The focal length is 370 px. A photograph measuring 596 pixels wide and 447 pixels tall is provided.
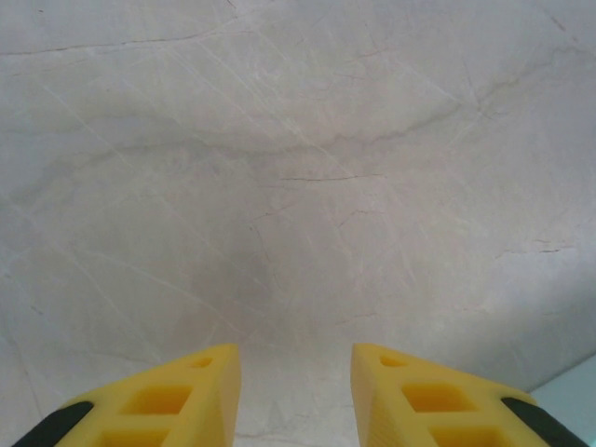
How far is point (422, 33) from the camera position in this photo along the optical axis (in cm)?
16.8

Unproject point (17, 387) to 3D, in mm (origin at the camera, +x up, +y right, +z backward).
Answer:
(-55, -93, -122)

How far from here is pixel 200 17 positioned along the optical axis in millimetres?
152

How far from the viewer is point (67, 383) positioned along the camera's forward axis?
12.5cm

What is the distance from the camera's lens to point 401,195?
0.507 ft

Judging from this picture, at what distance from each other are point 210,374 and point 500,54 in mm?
190

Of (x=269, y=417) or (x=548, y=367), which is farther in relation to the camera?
(x=548, y=367)

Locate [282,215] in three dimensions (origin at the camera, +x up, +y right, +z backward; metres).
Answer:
(0.004, -0.004, -0.145)

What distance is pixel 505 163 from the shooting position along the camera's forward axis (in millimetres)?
165

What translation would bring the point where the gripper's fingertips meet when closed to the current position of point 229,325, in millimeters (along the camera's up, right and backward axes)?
(-2, -24, -43)

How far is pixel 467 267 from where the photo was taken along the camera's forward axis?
0.507ft

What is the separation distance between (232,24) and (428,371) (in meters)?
0.149

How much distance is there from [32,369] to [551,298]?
8.13 inches

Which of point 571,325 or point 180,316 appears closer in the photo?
point 180,316

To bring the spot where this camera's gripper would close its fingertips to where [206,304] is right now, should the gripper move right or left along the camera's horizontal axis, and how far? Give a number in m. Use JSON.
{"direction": "left", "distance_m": 0.033}

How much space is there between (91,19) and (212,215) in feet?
0.305

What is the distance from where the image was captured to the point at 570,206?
0.549ft

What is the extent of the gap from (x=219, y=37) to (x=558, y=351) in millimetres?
197

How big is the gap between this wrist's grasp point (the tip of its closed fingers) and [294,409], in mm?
54

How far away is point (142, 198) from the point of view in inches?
5.41

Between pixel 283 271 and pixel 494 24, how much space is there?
15.7cm

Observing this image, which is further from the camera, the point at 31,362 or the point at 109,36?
the point at 109,36

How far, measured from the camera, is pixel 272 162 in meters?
0.148

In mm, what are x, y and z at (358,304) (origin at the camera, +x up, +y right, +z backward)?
(-31, 26, -145)

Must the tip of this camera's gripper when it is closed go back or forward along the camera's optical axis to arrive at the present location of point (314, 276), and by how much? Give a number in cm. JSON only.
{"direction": "forward", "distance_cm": 5.1}
